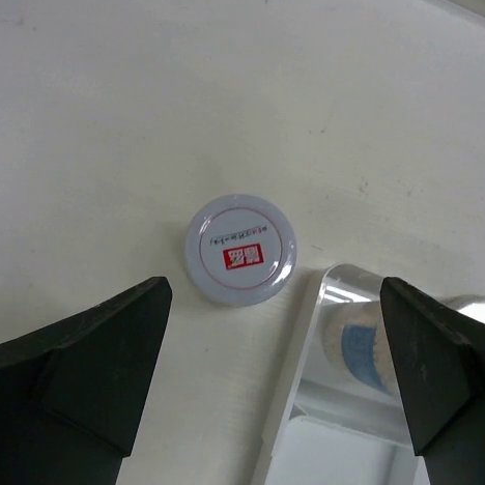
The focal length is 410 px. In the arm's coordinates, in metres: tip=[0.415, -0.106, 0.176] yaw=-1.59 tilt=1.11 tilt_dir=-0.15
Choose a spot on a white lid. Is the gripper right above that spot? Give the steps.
White lid: at (239, 249)
Where the gripper would land: (246, 300)
Error right in the picture ≈ -0.004 m
Error up in the picture ≈ 0.027 m
Picture right, in the arm's axes = (cos(yaw), sin(yaw)) = (cos(-1.59), sin(-1.59)) = (-0.019, -1.000)
Picture up, in the arm's axes = (-sin(yaw), cos(yaw)) = (1.000, -0.019)
Move = error right · picture right + error up · picture up = -0.004 · (-0.019, -1.000) + 0.027 · (1.000, -0.019) = (0.027, 0.003) m
New position = tip + move = (0.415, -0.106) + (0.027, 0.003) = (0.442, -0.103) m
Distance to move = √(0.027² + 0.003²) = 0.027 m
Lined up (within 0.02 m)? 0.027 ≥ 0.02, so no
